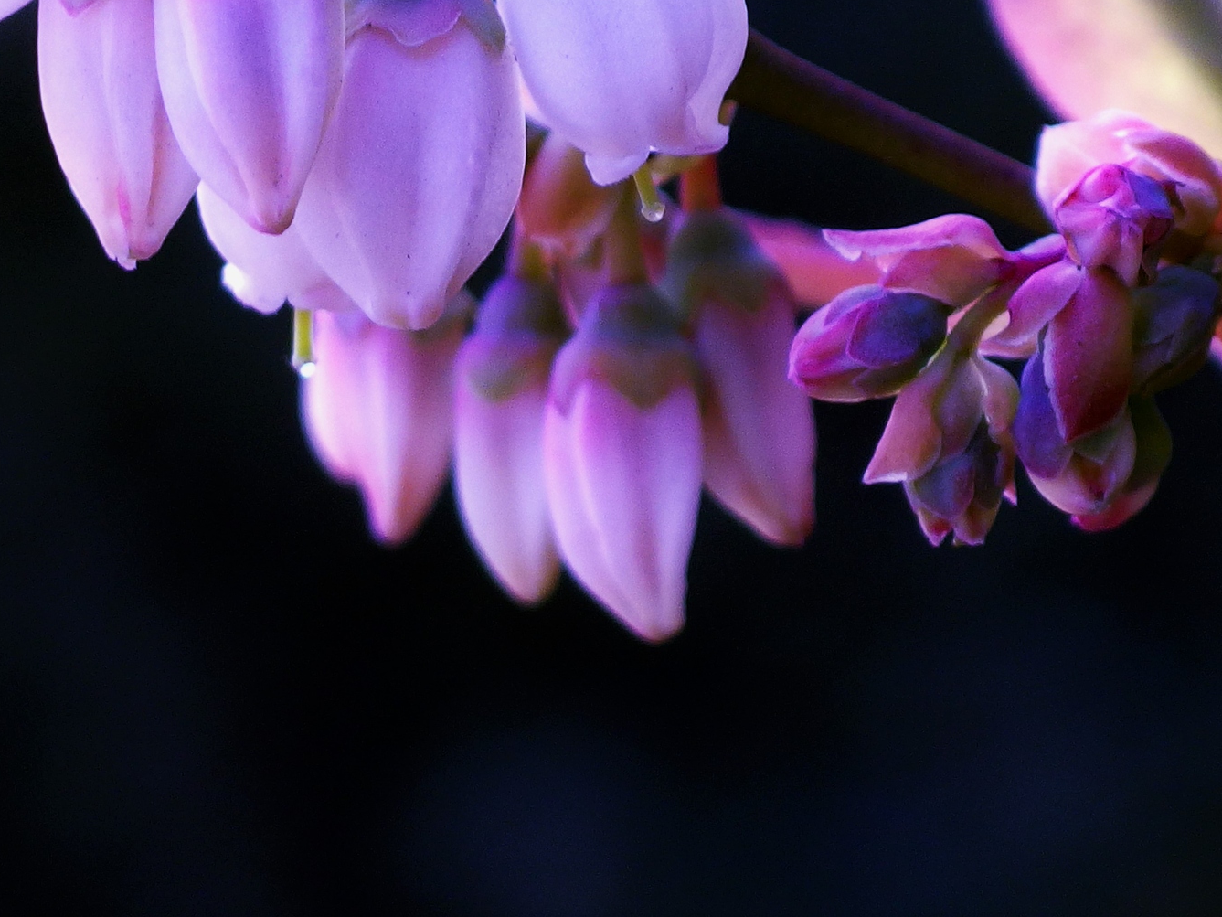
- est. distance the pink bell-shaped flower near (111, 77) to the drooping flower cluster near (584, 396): 1.9 centimetres
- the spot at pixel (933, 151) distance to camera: 6.2 centimetres
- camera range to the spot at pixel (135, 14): 5.3 centimetres
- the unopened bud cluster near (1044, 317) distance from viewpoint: 5.6 centimetres
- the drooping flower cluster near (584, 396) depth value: 6.5 centimetres
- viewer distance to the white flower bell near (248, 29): 5.0 centimetres
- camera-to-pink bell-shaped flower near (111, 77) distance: 5.3 centimetres
